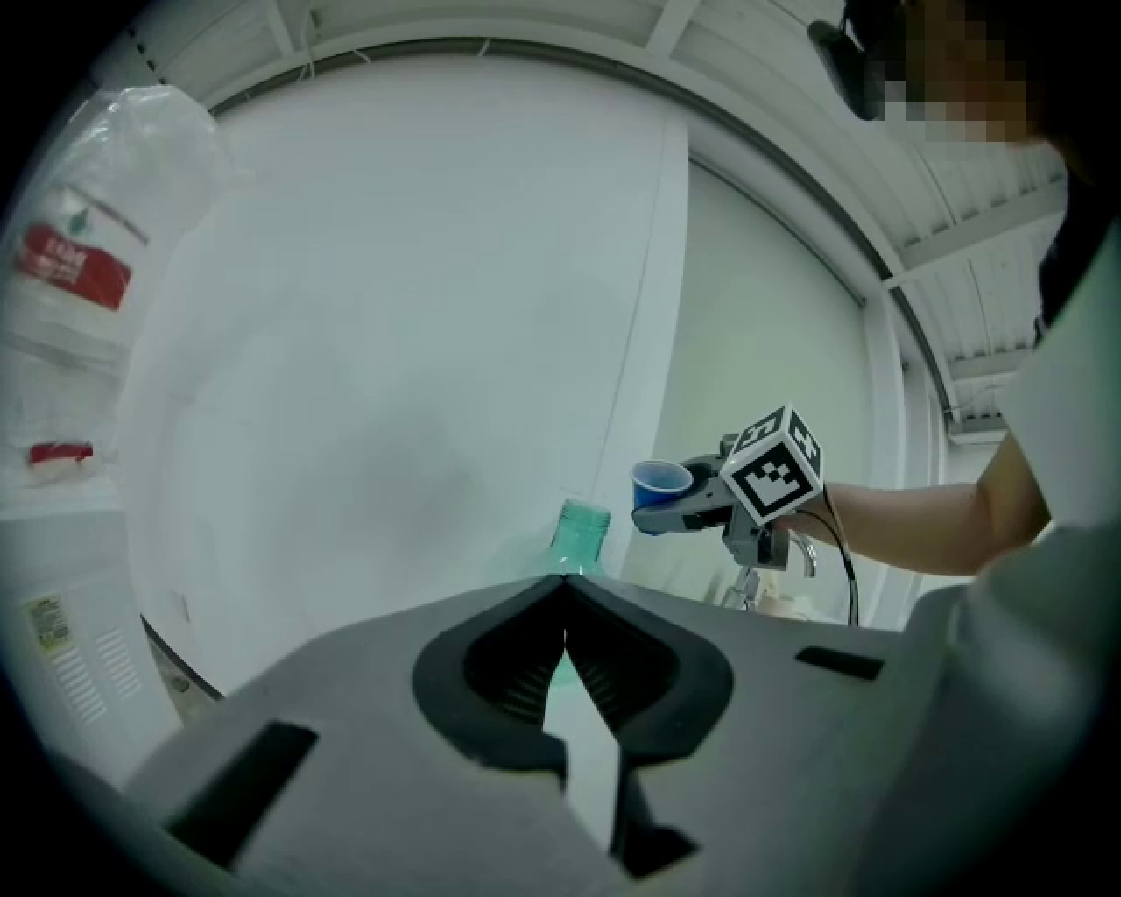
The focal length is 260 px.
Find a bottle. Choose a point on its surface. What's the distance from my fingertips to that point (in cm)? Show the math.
Where the fingertips would meet: pixel (579, 568), depth: about 11.0 cm
Bottle: pixel (577, 533), depth: about 30.6 cm
Forward = object depth - fingertip depth = 30.6 - 11.0 = 19.6 cm
Right of the fingertips: about 1.0 cm
Down from the fingertips: about 5.1 cm
Straight-line distance = sqrt(forward^2 + right^2 + down^2) = sqrt(19.6^2 + 1.0^2 + 5.1^2) = 20.3 cm
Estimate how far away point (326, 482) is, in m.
0.364
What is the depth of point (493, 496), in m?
0.417
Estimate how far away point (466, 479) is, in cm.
41.0
